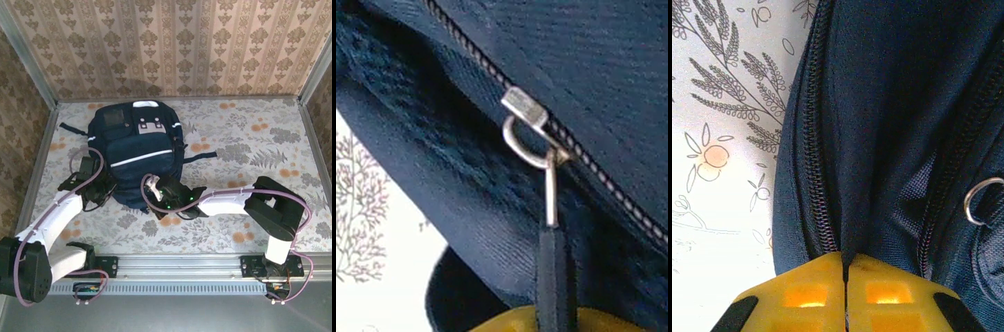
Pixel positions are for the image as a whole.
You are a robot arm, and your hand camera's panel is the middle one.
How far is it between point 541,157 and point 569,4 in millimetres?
30

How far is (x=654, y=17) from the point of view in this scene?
7.1 cm

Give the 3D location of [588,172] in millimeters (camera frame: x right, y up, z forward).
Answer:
(14, -1, 89)

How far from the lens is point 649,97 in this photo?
0.242 ft

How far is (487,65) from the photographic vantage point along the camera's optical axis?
0.304 feet

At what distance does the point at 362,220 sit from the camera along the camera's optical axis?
6.26 inches

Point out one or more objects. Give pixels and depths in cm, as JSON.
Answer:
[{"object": "silver slider", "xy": [526, 109], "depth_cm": 9.1}]

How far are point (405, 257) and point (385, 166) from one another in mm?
37

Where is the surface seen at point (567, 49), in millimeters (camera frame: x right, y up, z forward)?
(10, 17, 79)

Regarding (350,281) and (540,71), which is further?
(350,281)

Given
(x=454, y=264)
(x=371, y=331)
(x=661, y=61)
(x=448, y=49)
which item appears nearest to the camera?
(x=661, y=61)

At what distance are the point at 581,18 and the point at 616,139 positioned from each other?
19mm

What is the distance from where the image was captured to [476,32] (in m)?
0.089

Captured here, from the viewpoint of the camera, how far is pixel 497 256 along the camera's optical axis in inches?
4.24

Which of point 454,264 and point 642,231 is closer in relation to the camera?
point 642,231

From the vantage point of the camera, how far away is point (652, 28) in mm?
71

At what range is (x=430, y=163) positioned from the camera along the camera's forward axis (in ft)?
0.376

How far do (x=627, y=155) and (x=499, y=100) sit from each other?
0.031 m
